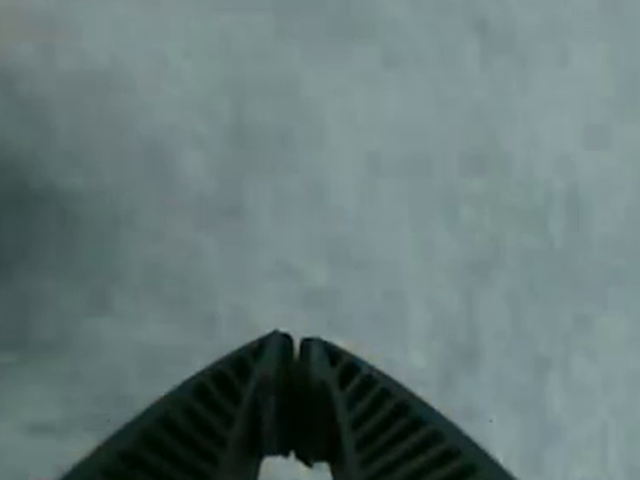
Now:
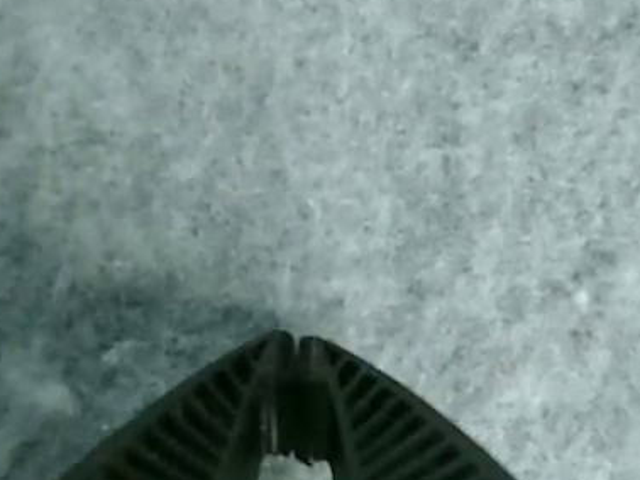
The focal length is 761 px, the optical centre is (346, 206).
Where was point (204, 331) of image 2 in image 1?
hidden
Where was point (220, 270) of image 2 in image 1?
hidden
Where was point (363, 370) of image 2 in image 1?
on the gripper
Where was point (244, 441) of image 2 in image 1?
on the gripper
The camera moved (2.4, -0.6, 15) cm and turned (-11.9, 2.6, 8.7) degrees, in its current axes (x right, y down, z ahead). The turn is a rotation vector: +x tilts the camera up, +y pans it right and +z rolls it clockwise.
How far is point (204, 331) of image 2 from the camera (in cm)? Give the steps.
Match in image 1: hidden, so can't triangulate
Depth ≈ 12.2 cm
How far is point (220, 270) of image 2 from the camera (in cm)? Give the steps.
Match in image 1: hidden, so can't triangulate
Depth ≈ 12.3 cm
